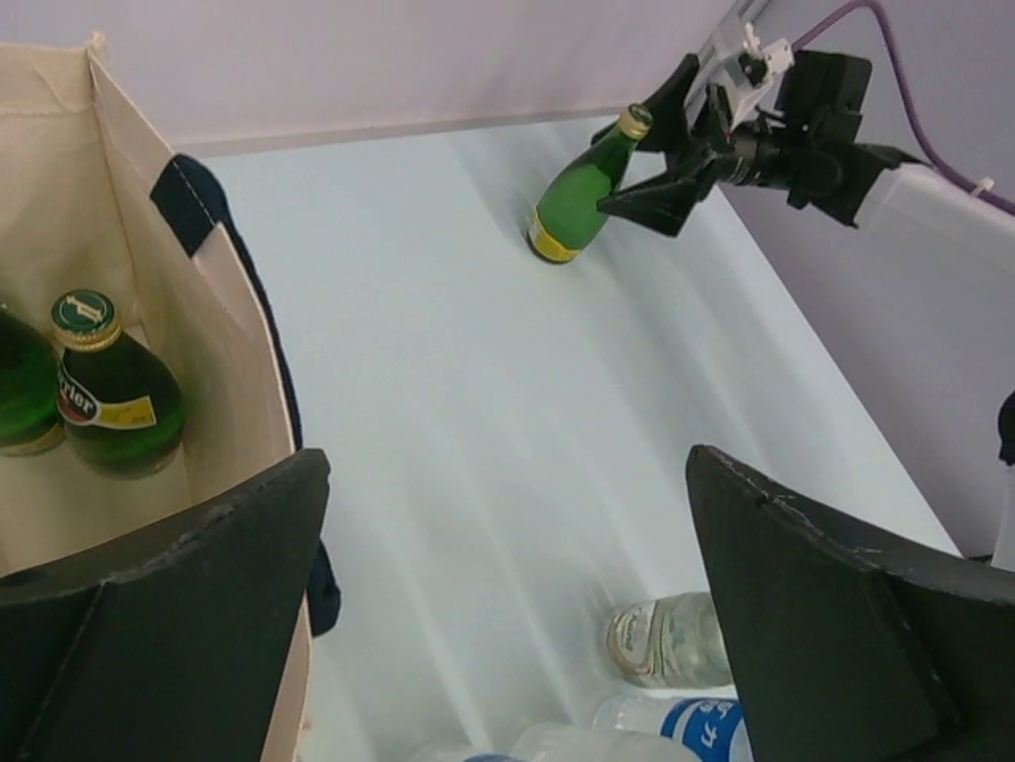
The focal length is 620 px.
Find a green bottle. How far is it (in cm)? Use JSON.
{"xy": [568, 221], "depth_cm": 61.5}
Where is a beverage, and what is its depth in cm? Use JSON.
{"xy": [663, 643], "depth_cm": 43.8}
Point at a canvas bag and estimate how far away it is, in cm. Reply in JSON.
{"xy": [92, 183], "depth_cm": 32.4}
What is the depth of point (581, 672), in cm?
49.8
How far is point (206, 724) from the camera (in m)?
0.09
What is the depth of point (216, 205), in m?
0.27
